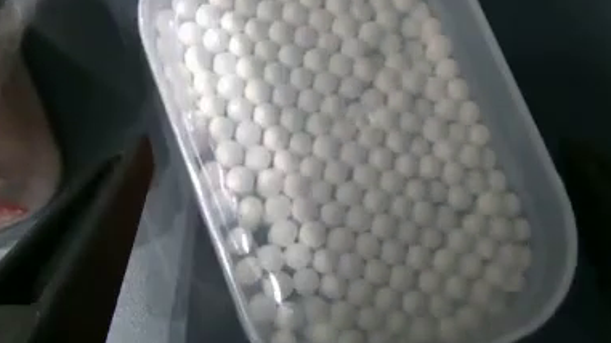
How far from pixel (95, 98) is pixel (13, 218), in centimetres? 4.8cm
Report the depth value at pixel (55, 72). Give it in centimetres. 18.2cm
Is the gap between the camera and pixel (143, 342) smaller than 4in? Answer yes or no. no
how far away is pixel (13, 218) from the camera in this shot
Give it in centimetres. 15.6cm
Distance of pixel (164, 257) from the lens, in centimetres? 16.8cm
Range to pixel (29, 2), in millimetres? 187mm
